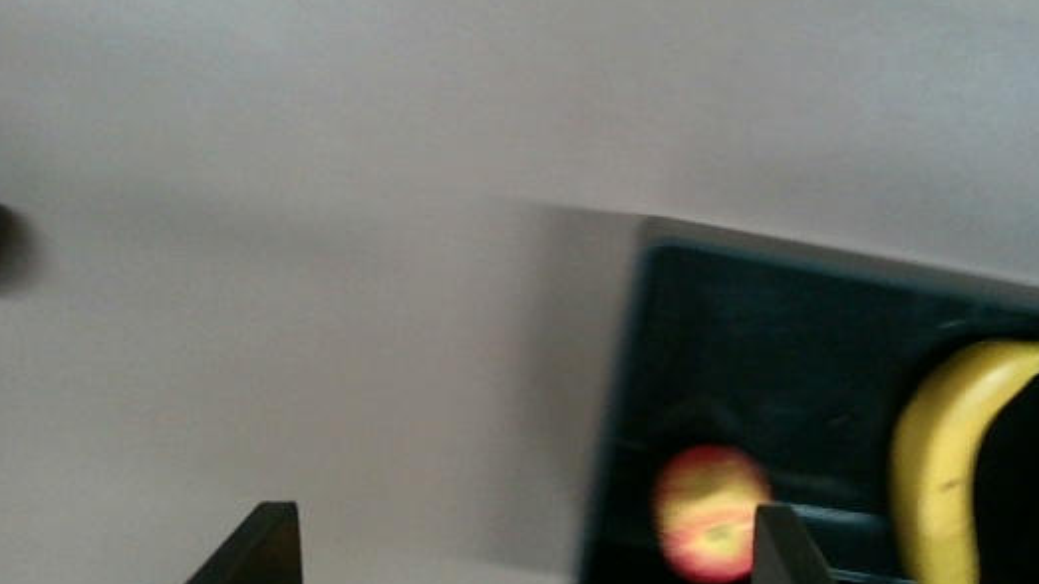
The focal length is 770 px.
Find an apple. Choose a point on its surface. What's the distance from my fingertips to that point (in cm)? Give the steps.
Where the fingertips would meet: pixel (526, 545), depth: about 16.4 cm
Apple: pixel (712, 489), depth: about 44.3 cm
Forward = object depth - fingertip depth = 44.3 - 16.4 = 27.9 cm
Right of the fingertips: about 9.0 cm
Down from the fingertips: about 7.3 cm
Total distance = sqrt(forward^2 + right^2 + down^2) = sqrt(27.9^2 + 9.0^2 + 7.3^2) = 30.2 cm
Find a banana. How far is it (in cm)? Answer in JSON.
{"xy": [954, 406], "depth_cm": 44.9}
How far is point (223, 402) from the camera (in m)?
0.499
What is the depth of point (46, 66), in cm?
44.5
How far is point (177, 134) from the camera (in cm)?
45.5
